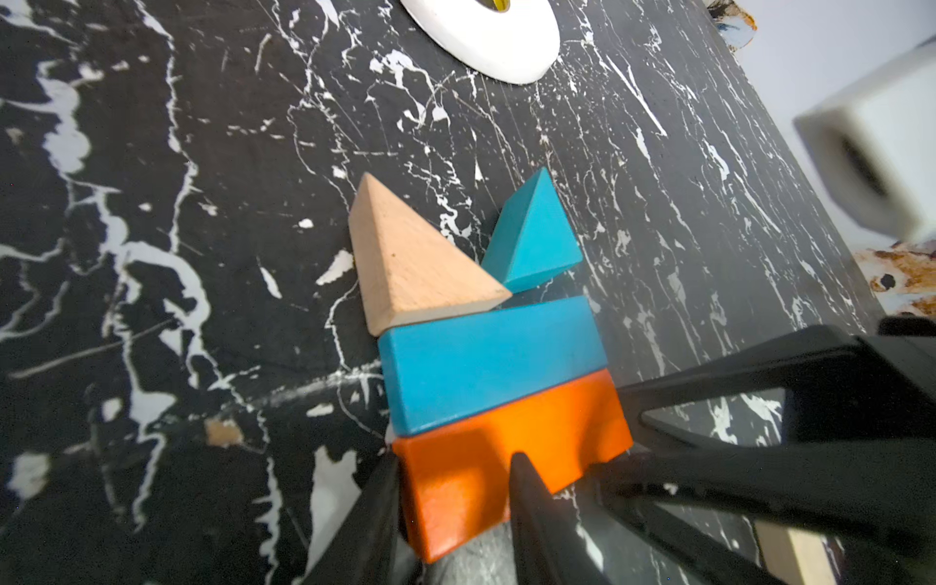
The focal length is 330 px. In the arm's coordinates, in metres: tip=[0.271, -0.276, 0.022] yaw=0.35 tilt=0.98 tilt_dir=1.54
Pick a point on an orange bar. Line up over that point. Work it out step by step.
Orange bar: at (556, 420)
Going straight down, the gripper lands at: (458, 469)
Gap right in the picture ≈ 0.035 m
Gap up in the picture ≈ 0.013 m
Picture right, in the arm's axes = (cos(yaw), sin(yaw)) = (cos(0.35), sin(0.35)) = (0.939, 0.343)
Picture up, in the arm's axes = (-sin(yaw), cos(yaw)) = (-0.343, 0.939)
Move = gap right × picture right + gap up × picture up = 0.035 × (0.939, 0.343) + 0.013 × (-0.343, 0.939) = (0.028, 0.024) m
New position = tip + move = (0.271, -0.276) + (0.028, 0.024) = (0.299, -0.252) m
Distance to move = √(0.028² + 0.024²) = 0.037 m
Lined up before moving (within 0.02 m)? 0.037 ≥ 0.02, so no
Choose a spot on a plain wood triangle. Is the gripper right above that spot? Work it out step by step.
Plain wood triangle: at (405, 259)
Going straight down, the gripper lands at: (458, 469)
Gap right in the picture ≈ -0.025 m
Gap up in the picture ≈ 0.051 m
Picture right, in the arm's axes = (cos(yaw), sin(yaw)) = (cos(0.35), sin(0.35)) = (0.939, 0.343)
Picture up, in the arm's axes = (-sin(yaw), cos(yaw)) = (-0.343, 0.939)
Move = gap right × picture right + gap up × picture up = -0.025 × (0.939, 0.343) + 0.051 × (-0.343, 0.939) = (-0.041, 0.039) m
New position = tip + move = (0.271, -0.276) + (-0.041, 0.039) = (0.230, -0.237) m
Distance to move = √((-0.041)² + 0.039²) = 0.057 m
Lined up (within 0.02 m)? 0.057 ≥ 0.02, so no
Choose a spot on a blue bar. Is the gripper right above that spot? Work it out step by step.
Blue bar: at (486, 364)
Going straight down, the gripper lands at: (458, 469)
Gap right in the picture ≈ 0.008 m
Gap up in the picture ≈ 0.029 m
Picture right, in the arm's axes = (cos(yaw), sin(yaw)) = (cos(0.35), sin(0.35)) = (0.939, 0.343)
Picture up, in the arm's axes = (-sin(yaw), cos(yaw)) = (-0.343, 0.939)
Move = gap right × picture right + gap up × picture up = 0.008 × (0.939, 0.343) + 0.029 × (-0.343, 0.939) = (-0.002, 0.030) m
New position = tip + move = (0.271, -0.276) + (-0.002, 0.030) = (0.269, -0.246) m
Distance to move = √((-0.002)² + 0.030²) = 0.030 m
Lined up (within 0.02 m)? 0.030 ≥ 0.02, so no
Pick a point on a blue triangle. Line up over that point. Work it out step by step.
Blue triangle: at (532, 237)
Going straight down, the gripper lands at: (458, 469)
Gap right in the picture ≈ 0.020 m
Gap up in the picture ≈ 0.068 m
Picture right, in the arm's axes = (cos(yaw), sin(yaw)) = (cos(0.35), sin(0.35)) = (0.939, 0.343)
Picture up, in the arm's axes = (-sin(yaw), cos(yaw)) = (-0.343, 0.939)
Move = gap right × picture right + gap up × picture up = 0.020 × (0.939, 0.343) + 0.068 × (-0.343, 0.939) = (-0.005, 0.071) m
New position = tip + move = (0.271, -0.276) + (-0.005, 0.071) = (0.266, -0.205) m
Distance to move = √((-0.005)² + 0.071²) = 0.071 m
Lined up before moving (within 0.02 m)? 0.071 ≥ 0.02, so no
